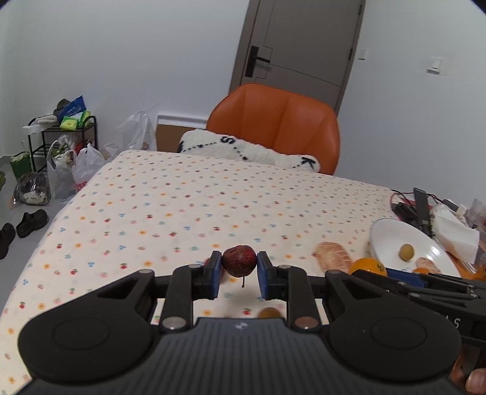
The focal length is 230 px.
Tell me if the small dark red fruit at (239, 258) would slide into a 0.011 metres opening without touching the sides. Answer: no
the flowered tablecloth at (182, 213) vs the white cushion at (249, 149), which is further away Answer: the white cushion
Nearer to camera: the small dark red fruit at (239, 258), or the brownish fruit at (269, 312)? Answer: the small dark red fruit
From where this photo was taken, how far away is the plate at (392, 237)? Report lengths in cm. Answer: 30.9 centimetres
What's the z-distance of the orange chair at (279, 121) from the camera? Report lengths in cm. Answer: 78.0 centimetres
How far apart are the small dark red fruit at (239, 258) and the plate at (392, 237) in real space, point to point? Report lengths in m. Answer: 0.296 metres
